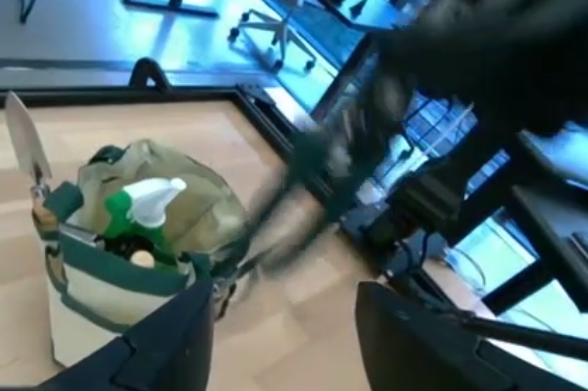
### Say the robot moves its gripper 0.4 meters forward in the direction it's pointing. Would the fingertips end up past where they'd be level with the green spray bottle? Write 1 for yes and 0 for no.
1

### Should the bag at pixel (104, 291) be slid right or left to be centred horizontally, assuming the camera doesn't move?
right

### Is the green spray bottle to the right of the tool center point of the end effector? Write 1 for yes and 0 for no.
0

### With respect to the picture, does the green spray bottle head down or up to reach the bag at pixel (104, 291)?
down

